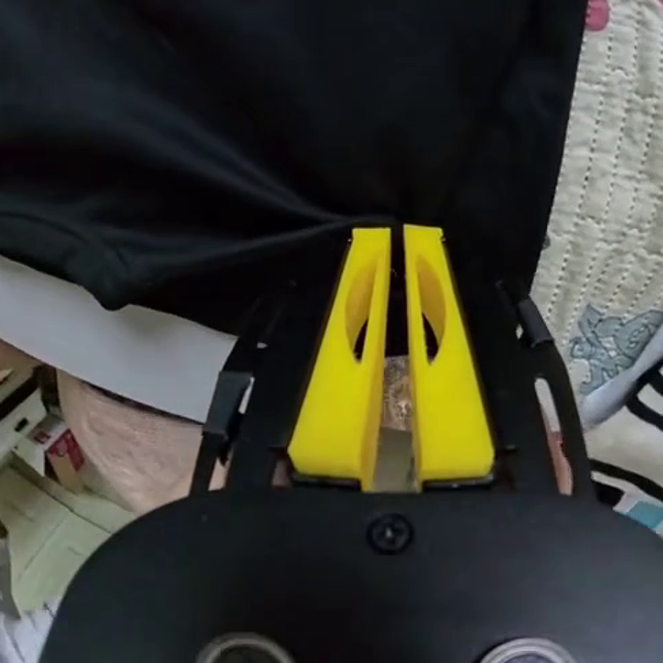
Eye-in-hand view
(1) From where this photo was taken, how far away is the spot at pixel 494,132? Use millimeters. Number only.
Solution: 186
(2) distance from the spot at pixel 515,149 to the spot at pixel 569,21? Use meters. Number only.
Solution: 0.086
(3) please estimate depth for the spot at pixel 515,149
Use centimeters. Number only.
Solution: 18.8
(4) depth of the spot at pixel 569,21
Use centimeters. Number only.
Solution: 14.0
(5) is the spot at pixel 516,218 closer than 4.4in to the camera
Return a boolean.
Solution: False
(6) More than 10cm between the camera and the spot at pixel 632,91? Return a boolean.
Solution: True
